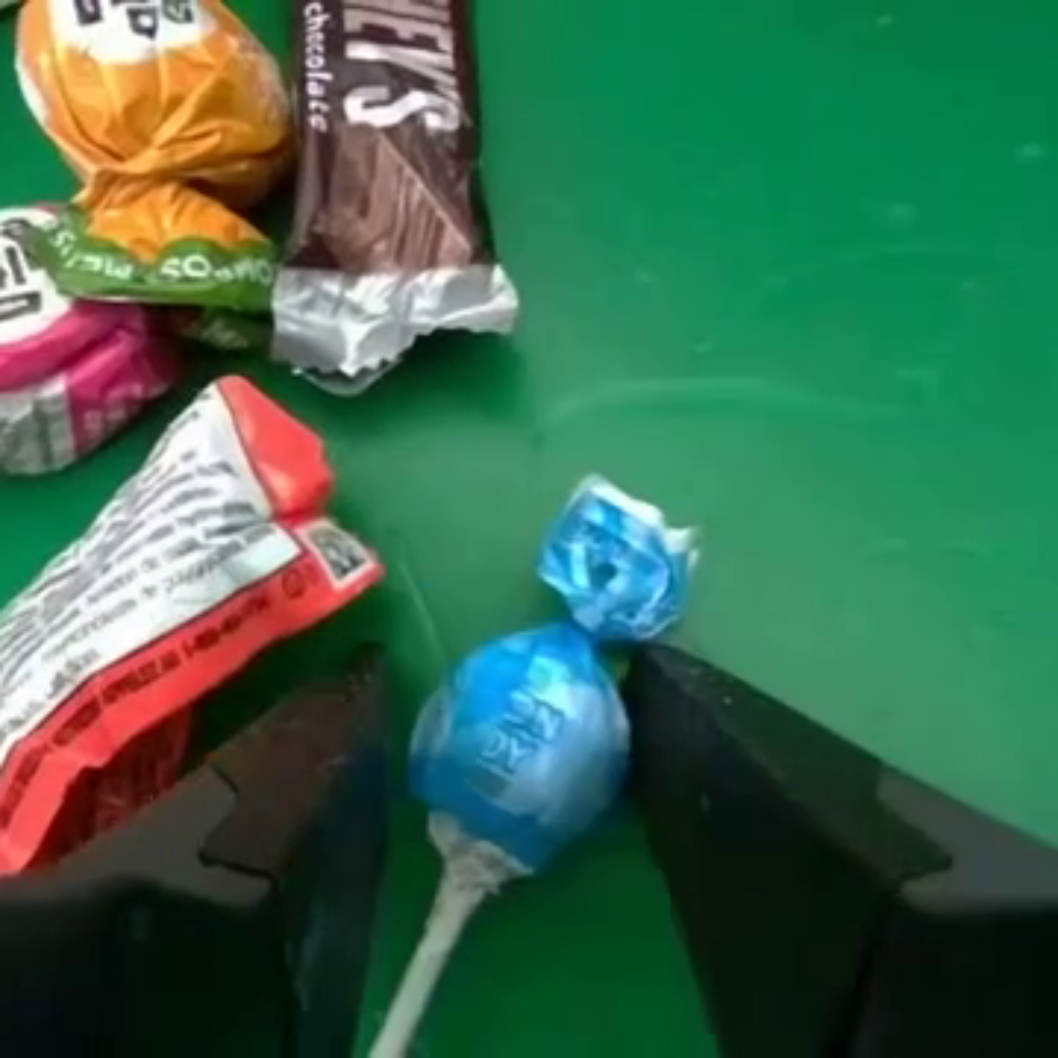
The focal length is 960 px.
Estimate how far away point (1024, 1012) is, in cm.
5.0
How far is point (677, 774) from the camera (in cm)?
9.5
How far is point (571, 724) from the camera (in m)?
0.10
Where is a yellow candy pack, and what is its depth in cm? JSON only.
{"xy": [151, 83], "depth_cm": 10.8}
